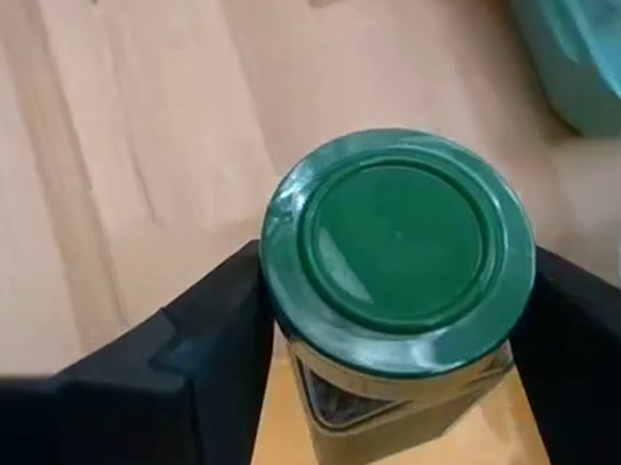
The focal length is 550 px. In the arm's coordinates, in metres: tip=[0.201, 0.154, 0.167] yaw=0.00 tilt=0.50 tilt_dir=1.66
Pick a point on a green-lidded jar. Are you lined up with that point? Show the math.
Green-lidded jar: pixel (396, 263)
Spot straight below the gripper: (396, 263)
Gap right in the picture ≈ -0.001 m
Gap up in the picture ≈ 0.001 m
Picture right, in the arm's axes = (cos(yaw), sin(yaw)) = (cos(0.00), sin(0.00)) = (1.000, 0.000)
Picture up, in the arm's axes = (-sin(yaw), cos(yaw)) = (0.000, 1.000)
Move = gap right × picture right + gap up × picture up = -0.001 × (1.000, 0.000) + 0.001 × (0.000, 1.000) = (-0.001, 0.001) m
New position = tip + move = (0.201, 0.154) + (-0.001, 0.001) = (0.200, 0.155) m
Distance to move = √((-0.001)² + 0.001²) = 0.001 m
Lined up (within 0.02 m)? 0.001 < 0.02, so yes
